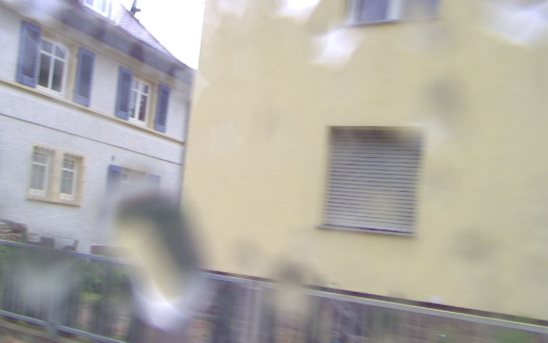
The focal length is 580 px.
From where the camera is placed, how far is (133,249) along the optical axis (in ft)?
60.0

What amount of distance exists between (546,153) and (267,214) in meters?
3.94

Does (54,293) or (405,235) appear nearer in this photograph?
(54,293)

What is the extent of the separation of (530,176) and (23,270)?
21.4 feet

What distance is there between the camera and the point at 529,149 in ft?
25.8

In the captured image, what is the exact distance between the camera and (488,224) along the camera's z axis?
312 inches

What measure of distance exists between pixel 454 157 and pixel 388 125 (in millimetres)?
1026

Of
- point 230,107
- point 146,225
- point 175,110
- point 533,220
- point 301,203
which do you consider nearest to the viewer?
point 533,220

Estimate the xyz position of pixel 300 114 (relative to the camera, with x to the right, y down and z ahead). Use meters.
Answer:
(0.41, -0.83, 9.24)

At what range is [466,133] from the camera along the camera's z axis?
26.9 ft

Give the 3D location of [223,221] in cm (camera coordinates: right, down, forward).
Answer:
(-84, 81, 954)

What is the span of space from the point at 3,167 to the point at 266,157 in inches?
314

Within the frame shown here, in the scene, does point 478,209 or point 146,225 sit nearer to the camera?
point 478,209

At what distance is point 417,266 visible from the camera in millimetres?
8211

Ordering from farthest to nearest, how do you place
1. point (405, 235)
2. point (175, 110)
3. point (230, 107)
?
1. point (175, 110)
2. point (230, 107)
3. point (405, 235)

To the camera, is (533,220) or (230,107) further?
(230,107)

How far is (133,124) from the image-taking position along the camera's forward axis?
18221 millimetres

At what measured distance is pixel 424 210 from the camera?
827 centimetres

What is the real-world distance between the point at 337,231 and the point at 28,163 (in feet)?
30.8

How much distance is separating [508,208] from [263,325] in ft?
14.8

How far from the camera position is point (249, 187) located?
30.9 ft

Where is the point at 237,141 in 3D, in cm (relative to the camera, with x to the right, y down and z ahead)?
(-62, -47, 964)

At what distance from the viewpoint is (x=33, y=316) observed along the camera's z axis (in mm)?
6256
